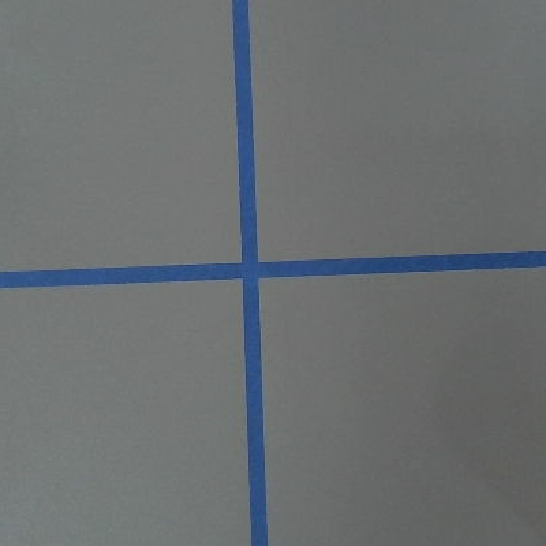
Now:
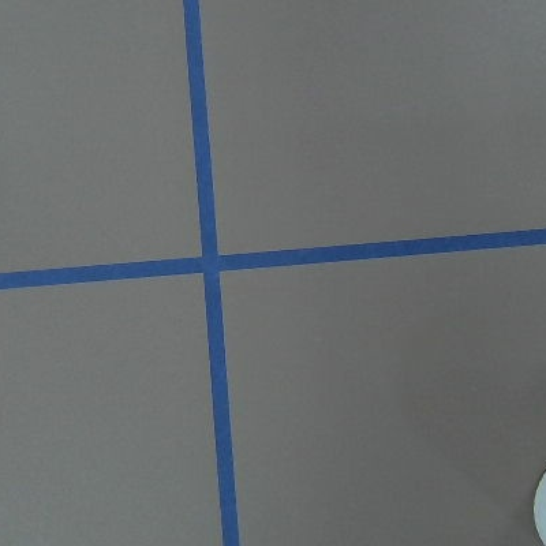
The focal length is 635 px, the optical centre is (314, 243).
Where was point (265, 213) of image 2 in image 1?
[308, 221]
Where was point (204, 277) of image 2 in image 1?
[242, 284]
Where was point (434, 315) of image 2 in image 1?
[476, 333]
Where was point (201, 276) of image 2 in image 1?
[240, 282]
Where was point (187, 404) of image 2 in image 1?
[221, 412]
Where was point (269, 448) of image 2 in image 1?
[302, 460]
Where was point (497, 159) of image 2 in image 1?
out of view
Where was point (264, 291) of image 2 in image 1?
[303, 300]
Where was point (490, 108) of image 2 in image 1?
[544, 121]
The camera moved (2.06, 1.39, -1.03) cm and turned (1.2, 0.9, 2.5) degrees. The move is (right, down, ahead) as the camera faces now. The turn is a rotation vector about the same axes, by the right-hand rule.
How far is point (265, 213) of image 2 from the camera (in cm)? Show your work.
Match in image 1: (308, 221)
Lens distortion: small
Corrected for the turn = (308, 221) rotated by (-1.2, -0.9, -2.5) degrees = (297, 235)
Parallax in x = 297 - 265 = 32 px
Pixels from centre = 297 - 314 = -17 px
Depth = (focal length * move right - pixels from centre * move ahead) / parallax = (635 * 2.06 - (-17) * (-1.03)) / 32 = (1308.1 - 17.51) / 32 = 1290.59 / 32 = 40.3 cm
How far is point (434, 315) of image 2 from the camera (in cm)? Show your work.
Match in image 1: (476, 333)
Lens distortion: small
Corrected for the turn = (476, 333) rotated by (-1.2, -0.9, -2.5) degrees = (470, 339)
Parallax in x = 470 - 434 = 36 px
Pixels from centre = 470 - 314 = 156 px
Depth = (focal length * move right - pixels from centre * move ahead) / parallax = (635 * 2.06 - 156 * (-1.03)) / 36 = (1308.1 - (-160.68)) / 36 = 1468.78 / 36 = 40.8 cm
